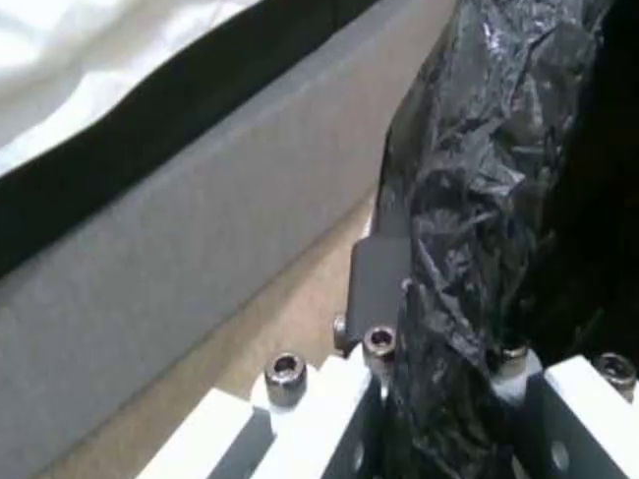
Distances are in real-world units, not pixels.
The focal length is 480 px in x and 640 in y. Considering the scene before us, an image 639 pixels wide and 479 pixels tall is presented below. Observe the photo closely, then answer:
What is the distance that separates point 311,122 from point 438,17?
33.1cm

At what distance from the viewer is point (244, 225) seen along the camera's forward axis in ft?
1.778

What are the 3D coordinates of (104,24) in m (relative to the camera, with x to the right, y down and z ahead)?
(-0.131, -0.099, 0.309)

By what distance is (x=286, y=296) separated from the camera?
59.7 cm

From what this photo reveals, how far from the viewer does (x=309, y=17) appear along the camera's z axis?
0.536 meters

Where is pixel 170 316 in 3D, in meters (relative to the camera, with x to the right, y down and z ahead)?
(-0.151, 0.059, 0.517)

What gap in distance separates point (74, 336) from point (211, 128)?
0.604 feet

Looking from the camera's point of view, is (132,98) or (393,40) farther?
(393,40)

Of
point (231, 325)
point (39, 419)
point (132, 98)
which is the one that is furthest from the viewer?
point (231, 325)

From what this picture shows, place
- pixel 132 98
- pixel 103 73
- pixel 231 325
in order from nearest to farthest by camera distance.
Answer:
pixel 103 73 → pixel 132 98 → pixel 231 325

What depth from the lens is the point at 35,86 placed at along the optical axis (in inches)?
11.61

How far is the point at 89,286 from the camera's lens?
44.0 centimetres

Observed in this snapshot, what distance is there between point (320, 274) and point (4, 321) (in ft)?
1.066

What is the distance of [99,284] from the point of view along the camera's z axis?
44.6cm

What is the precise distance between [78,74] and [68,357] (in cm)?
22.1

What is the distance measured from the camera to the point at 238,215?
20.95 inches

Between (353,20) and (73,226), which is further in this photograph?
(353,20)

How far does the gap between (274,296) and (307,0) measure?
10.24 inches

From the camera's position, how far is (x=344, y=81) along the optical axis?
0.591 meters

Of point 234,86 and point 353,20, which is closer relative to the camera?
point 234,86

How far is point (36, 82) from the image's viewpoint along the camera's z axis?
0.294 meters

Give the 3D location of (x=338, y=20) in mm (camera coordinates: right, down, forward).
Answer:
(24, -200, 583)

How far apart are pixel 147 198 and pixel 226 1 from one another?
0.148 m
